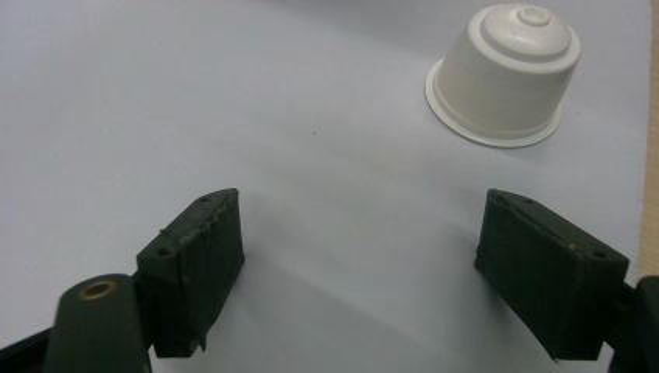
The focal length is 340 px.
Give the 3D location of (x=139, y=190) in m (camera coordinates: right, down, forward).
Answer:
(-0.065, 0.001, 0.116)

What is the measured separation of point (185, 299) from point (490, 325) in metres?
0.08

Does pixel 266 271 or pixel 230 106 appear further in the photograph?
pixel 230 106

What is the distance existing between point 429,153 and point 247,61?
0.09 m

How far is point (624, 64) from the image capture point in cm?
14.9

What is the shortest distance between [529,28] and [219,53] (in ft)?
0.40

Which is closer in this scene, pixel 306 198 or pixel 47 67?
pixel 306 198

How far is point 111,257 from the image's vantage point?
0.342 ft

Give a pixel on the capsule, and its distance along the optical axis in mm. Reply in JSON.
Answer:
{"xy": [505, 73], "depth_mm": 107}

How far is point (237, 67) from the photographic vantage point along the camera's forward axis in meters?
0.15

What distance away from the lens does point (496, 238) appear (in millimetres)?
80

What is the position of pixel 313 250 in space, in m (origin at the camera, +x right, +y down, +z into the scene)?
(-0.005, 0.020, 0.106)

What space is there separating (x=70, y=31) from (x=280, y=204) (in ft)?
0.46

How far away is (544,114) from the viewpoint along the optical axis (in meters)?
0.12

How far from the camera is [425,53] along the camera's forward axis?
0.15 m

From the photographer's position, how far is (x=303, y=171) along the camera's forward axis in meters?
0.12

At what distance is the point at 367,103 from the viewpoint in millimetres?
137

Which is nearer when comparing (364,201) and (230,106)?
(364,201)
